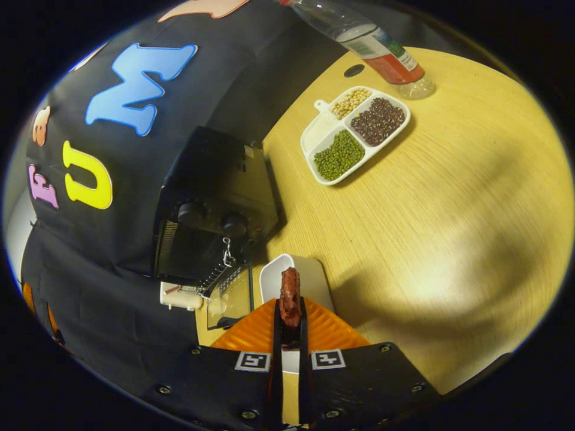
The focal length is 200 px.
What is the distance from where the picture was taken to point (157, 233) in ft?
0.837

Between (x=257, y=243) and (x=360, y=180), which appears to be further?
(x=257, y=243)

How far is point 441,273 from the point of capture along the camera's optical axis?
4.06 inches

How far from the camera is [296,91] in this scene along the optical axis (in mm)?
392

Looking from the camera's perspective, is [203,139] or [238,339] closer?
[238,339]

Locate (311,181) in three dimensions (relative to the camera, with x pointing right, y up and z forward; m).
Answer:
(0.035, 0.057, 0.274)

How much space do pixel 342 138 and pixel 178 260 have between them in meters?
0.402

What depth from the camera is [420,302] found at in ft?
0.356

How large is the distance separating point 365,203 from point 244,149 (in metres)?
0.302

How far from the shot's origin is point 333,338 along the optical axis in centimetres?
7.8

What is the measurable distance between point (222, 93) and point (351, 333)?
54.7 cm

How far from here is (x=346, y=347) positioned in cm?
6.9

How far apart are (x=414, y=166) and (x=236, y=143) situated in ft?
1.162

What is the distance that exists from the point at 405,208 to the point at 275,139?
1.213 ft

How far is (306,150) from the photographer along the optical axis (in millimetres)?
278

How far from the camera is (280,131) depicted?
42.1 centimetres

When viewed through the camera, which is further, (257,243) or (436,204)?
(257,243)

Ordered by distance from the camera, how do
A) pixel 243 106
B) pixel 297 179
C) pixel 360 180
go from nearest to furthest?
pixel 360 180, pixel 297 179, pixel 243 106

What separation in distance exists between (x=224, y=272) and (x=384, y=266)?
0.294 m

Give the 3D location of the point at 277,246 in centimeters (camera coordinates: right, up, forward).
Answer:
(-1.6, -5.5, 29.9)

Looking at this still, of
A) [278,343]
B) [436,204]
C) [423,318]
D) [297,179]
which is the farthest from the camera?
[297,179]

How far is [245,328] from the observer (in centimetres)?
9.0

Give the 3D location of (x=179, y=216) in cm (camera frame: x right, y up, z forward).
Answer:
(-14.2, -0.1, 22.5)
